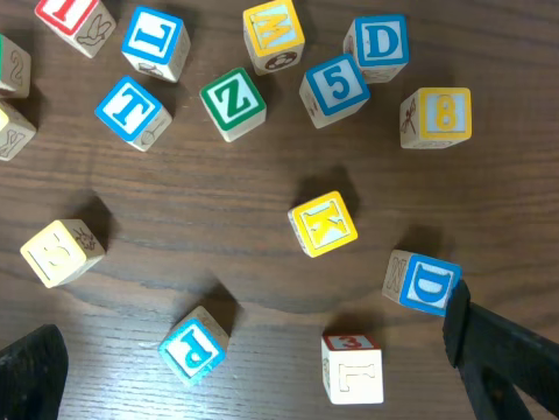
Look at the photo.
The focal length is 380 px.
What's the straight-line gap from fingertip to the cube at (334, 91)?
16.9 cm
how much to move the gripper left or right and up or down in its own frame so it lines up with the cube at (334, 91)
5.0 cm to the right and 4.2 cm up
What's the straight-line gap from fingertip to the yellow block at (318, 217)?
13.3 cm
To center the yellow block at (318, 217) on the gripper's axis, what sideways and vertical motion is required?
4.1 cm to the right and 2.4 cm down
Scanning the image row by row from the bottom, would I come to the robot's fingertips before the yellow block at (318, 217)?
yes
